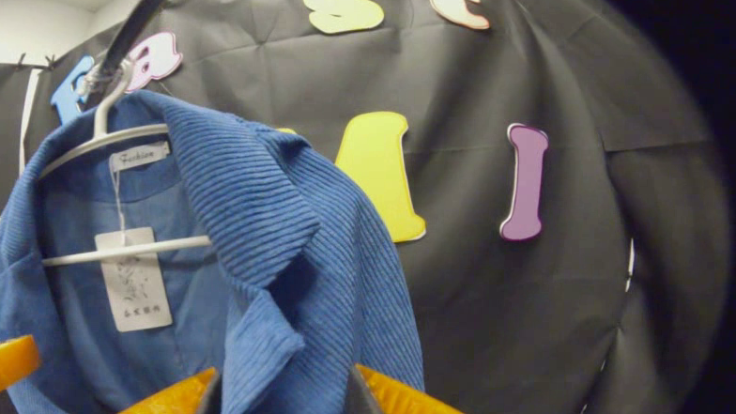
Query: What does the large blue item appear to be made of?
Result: It appears to be made of a ribbed fabric resembling corduroy.
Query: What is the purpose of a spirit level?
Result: A spirit level is used to check whether a surface is exactly horizontal or vertical.
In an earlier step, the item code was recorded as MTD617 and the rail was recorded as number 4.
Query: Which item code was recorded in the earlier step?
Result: The recorded item code was MTD617.
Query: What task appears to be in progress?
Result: Handling a garment on a hanger
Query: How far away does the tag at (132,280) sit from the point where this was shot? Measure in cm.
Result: 17.1
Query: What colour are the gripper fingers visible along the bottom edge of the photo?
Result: Orange
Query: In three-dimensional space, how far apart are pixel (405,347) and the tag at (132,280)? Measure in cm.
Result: 20.9
